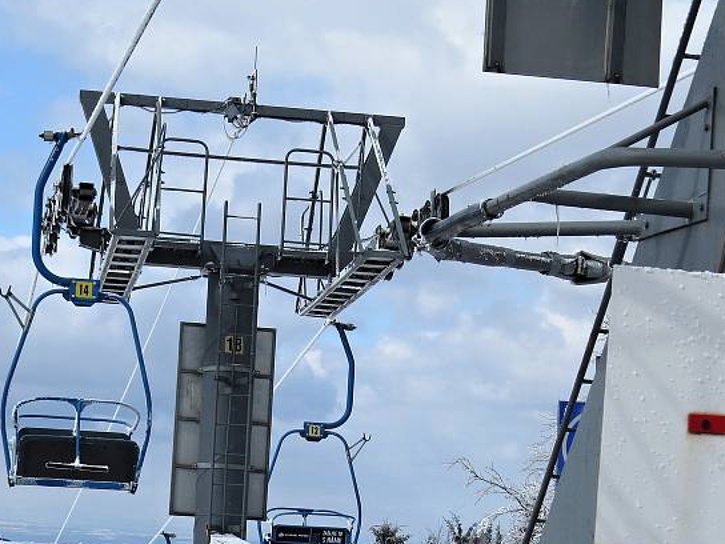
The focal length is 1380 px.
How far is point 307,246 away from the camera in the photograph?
816 inches

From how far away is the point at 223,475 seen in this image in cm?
2068

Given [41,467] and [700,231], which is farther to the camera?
[41,467]

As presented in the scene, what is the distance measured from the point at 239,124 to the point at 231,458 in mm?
4968

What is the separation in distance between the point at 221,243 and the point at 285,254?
3.35 feet

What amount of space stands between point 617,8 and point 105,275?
12834mm

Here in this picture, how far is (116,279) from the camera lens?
63.6 ft

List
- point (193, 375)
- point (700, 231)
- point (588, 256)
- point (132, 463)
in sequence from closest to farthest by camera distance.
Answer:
point (700, 231) < point (588, 256) < point (132, 463) < point (193, 375)

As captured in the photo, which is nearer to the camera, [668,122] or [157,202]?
[668,122]

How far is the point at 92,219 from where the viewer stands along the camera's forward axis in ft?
59.6

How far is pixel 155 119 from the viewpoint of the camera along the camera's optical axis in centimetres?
1905

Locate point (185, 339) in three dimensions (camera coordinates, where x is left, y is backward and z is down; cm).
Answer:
(270, -2120, 103)

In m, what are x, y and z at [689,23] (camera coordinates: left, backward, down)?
(-1.62, -6.85, -1.23)

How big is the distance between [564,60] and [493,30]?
444 mm

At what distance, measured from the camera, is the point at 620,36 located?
23.7 ft

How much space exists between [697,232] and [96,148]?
13751 millimetres

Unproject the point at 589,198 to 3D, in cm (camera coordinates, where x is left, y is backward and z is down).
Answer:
(-105, -637, -34)

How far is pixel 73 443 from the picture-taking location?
1779 centimetres

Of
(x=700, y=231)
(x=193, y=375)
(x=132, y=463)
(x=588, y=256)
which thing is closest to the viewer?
(x=700, y=231)

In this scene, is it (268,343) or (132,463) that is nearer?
(132,463)

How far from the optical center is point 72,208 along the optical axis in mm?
17952

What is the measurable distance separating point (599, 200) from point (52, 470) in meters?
12.6

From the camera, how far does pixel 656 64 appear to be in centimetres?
730
